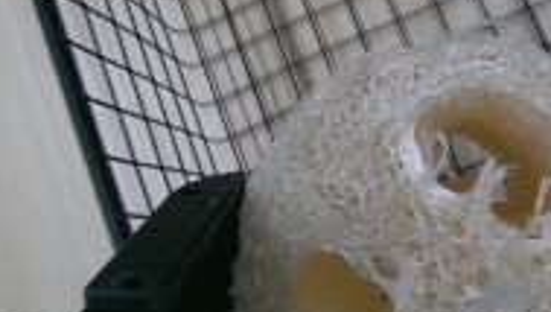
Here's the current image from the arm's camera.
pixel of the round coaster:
Not in view
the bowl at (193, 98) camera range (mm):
Not visible
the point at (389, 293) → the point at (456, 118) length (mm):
22
